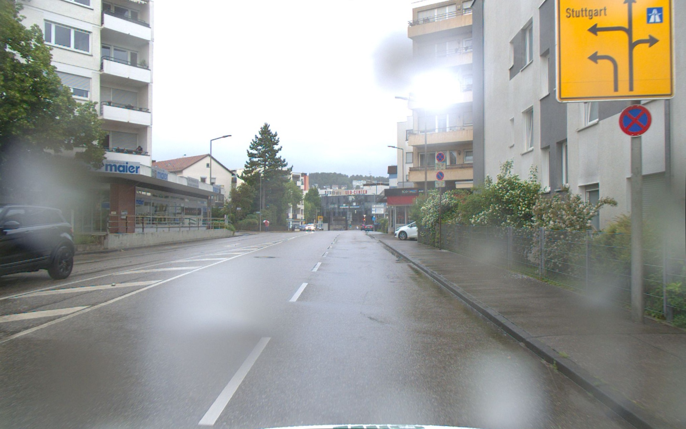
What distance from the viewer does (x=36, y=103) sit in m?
20.7

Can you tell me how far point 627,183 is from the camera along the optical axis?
12.9 meters

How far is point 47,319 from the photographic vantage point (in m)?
8.11

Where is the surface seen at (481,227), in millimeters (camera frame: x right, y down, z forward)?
(4325, 499, 18753)

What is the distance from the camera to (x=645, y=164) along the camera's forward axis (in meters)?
12.1

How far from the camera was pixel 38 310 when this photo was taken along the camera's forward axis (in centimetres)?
894

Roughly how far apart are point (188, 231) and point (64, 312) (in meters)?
31.9

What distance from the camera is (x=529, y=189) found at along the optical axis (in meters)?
16.7

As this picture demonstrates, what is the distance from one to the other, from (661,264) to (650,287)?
1.36 ft

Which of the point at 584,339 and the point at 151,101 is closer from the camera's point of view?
the point at 584,339

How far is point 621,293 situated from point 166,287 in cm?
839

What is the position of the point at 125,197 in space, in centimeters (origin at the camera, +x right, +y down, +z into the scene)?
(-1283, -76, 3319)

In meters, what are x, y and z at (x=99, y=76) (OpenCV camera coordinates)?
(-15.77, -8.12, 36.60)

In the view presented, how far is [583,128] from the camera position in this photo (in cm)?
1524

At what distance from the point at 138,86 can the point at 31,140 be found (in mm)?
20652

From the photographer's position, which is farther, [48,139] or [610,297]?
[48,139]

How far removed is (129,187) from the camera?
33752mm

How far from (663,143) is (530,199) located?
5.34m

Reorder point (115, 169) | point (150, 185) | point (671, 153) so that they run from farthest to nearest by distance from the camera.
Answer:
point (150, 185) > point (115, 169) > point (671, 153)

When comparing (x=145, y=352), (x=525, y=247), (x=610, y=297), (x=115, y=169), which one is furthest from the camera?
(x=115, y=169)

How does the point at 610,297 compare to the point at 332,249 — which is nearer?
the point at 610,297

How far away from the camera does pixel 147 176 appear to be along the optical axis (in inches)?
1307

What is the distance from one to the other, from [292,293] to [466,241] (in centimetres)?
1144
